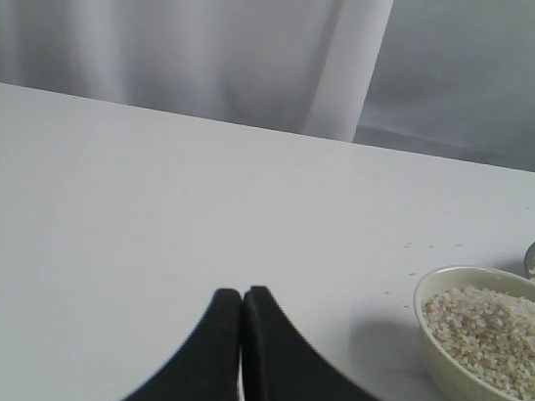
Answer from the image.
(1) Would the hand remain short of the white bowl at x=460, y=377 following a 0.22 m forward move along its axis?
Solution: No.
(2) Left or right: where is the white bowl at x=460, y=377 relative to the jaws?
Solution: right
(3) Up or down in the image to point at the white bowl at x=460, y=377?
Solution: down
